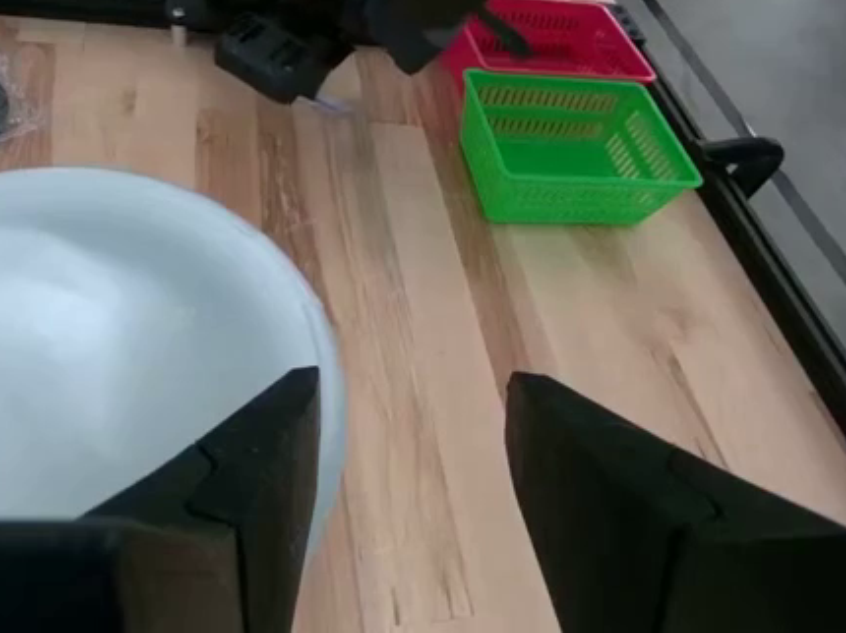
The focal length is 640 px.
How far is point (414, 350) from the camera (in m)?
0.381
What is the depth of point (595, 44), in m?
0.571
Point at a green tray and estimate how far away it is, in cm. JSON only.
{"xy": [577, 160], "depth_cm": 52.3}
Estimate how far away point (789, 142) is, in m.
2.262
